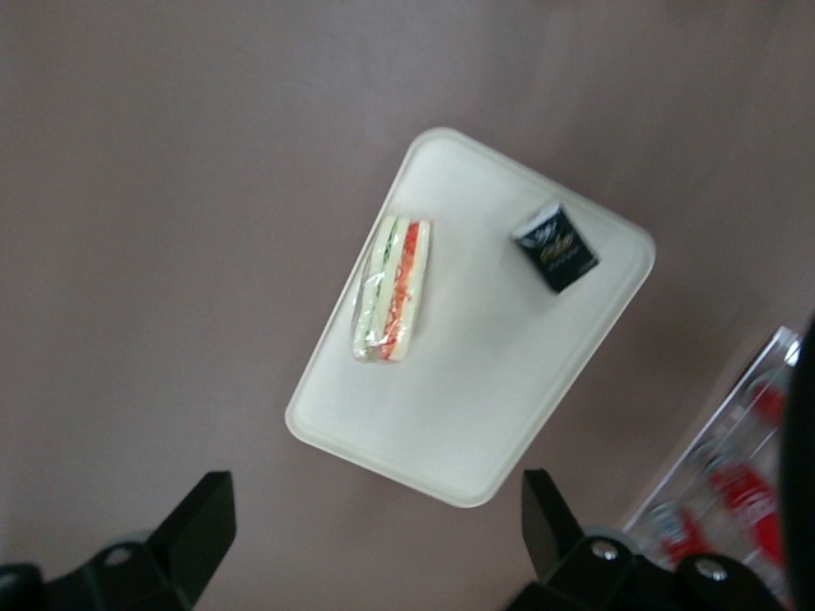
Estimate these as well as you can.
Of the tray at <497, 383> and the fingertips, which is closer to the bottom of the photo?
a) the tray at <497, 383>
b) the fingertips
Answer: b) the fingertips
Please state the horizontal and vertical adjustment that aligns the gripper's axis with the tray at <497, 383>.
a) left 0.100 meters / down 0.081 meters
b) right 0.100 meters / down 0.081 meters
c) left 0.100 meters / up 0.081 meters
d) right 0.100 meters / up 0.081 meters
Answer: b) right 0.100 meters / down 0.081 meters
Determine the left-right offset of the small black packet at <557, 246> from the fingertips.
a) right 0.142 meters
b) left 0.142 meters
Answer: a) right 0.142 meters
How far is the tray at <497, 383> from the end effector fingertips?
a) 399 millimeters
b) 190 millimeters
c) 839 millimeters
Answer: a) 399 millimeters
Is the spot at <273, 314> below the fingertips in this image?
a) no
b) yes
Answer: a) no
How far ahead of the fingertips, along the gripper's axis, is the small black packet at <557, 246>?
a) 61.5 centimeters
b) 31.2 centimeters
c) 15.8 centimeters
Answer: b) 31.2 centimeters
